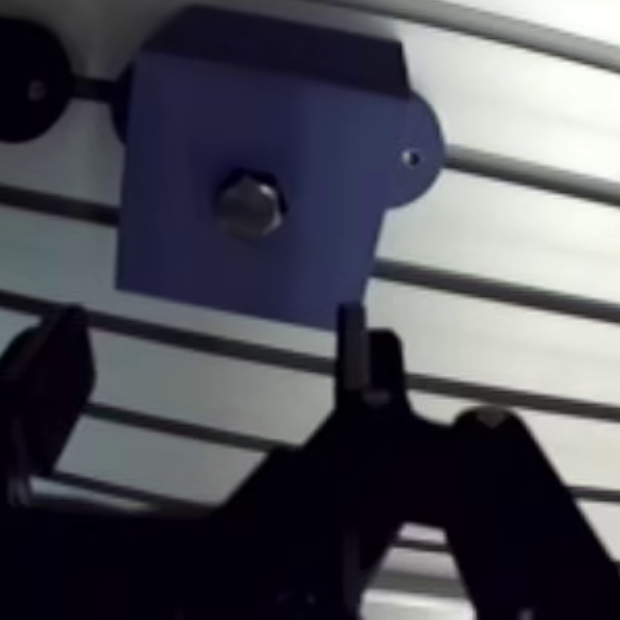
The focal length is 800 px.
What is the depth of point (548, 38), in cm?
26.9
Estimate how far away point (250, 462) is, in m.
0.358
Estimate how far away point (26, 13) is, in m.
0.264
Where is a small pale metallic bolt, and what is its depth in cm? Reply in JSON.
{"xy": [250, 204], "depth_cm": 21.5}
